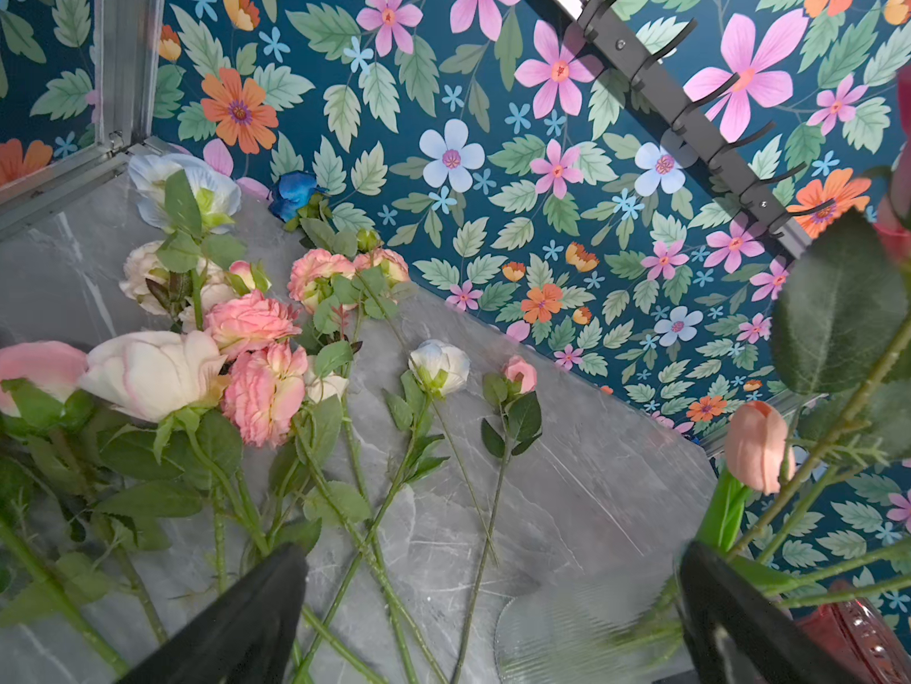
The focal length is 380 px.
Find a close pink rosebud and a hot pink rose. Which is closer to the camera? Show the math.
Close pink rosebud: at (758, 426), depth: about 20.0 cm
Hot pink rose: at (249, 321), depth: about 29.6 cm
Compare the depths: 20.0 < 29.6
Answer: close pink rosebud
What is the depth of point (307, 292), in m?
0.43
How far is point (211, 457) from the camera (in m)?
0.27
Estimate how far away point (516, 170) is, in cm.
52.9
